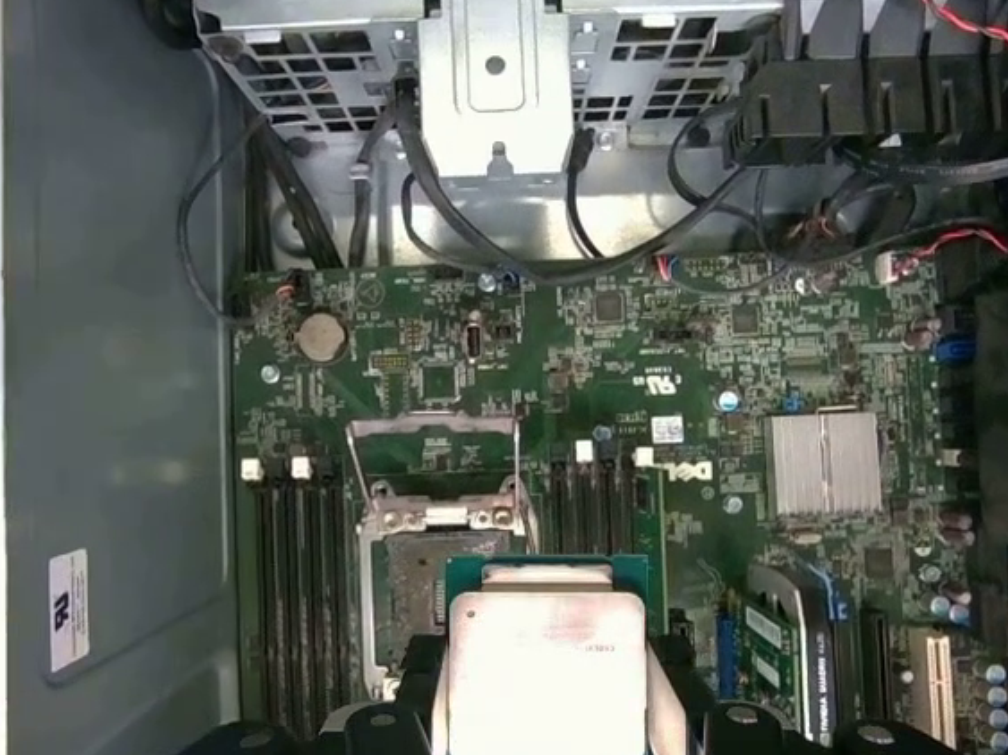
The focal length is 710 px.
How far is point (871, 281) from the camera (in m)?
0.304
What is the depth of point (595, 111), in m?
0.304
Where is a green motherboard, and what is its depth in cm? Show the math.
Location: (634, 387)
Edge pixels: (236, 494), (945, 496)
Span in pixels = √((945 − 236)² + (496 − 494)²) = 709 px
True span ≈ 30.1 cm
Depth = focal length × true span ÷ span in pixels = 710 × 30.1 ÷ 709 = 30.1 cm
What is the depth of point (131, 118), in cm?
23.0
